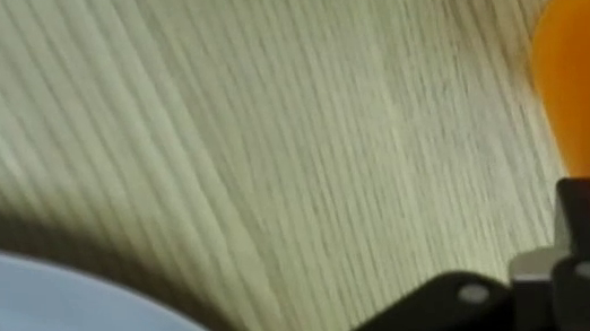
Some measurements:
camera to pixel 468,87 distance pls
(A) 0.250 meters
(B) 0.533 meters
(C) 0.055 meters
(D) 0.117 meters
(A) 0.250 meters
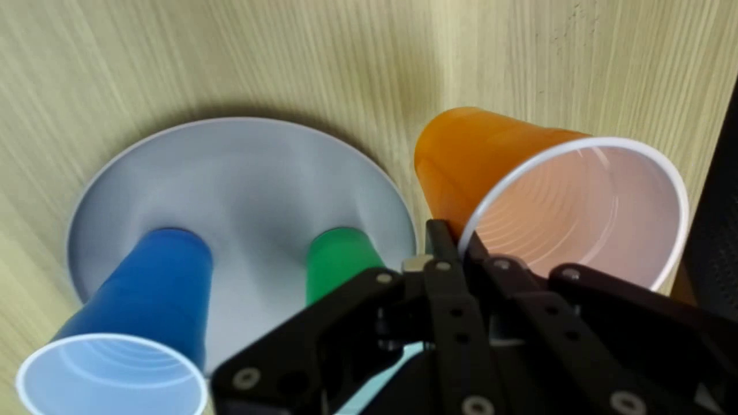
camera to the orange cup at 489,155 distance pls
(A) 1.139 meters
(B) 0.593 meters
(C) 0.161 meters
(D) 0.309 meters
(C) 0.161 meters
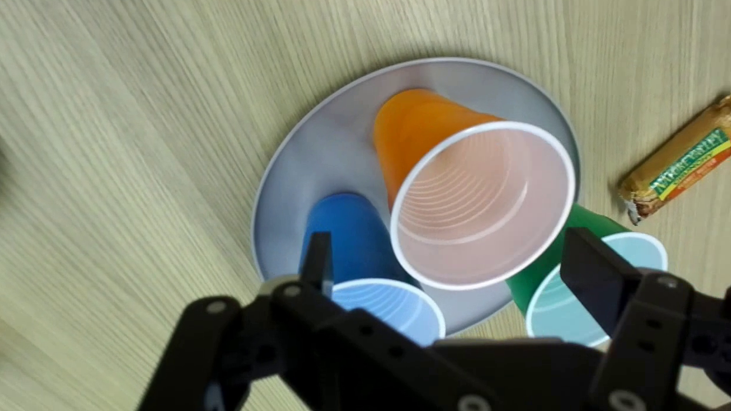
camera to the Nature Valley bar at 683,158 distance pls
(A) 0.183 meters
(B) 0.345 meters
(B) 0.345 meters
